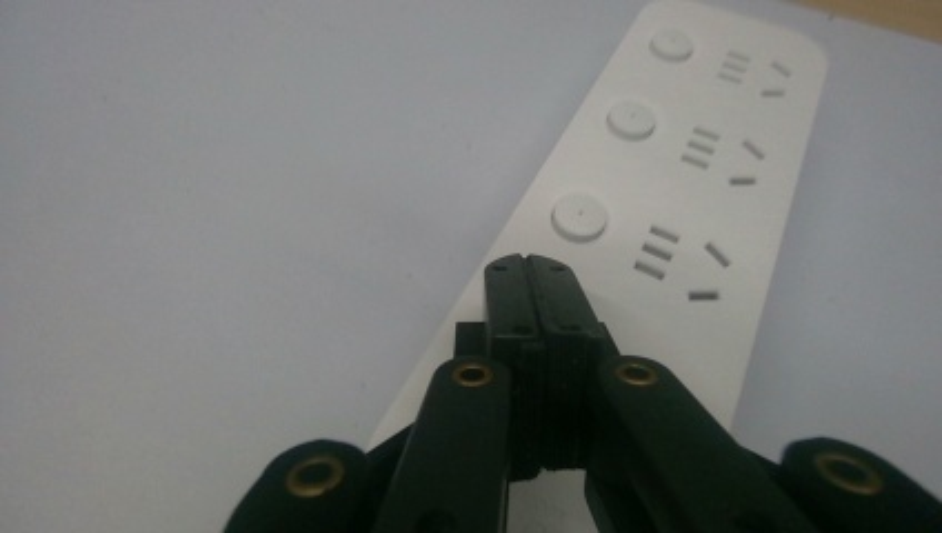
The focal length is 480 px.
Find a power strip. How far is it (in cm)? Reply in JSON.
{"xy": [656, 205], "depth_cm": 13.8}
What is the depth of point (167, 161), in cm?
18.2
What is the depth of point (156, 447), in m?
0.13
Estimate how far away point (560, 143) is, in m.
0.15
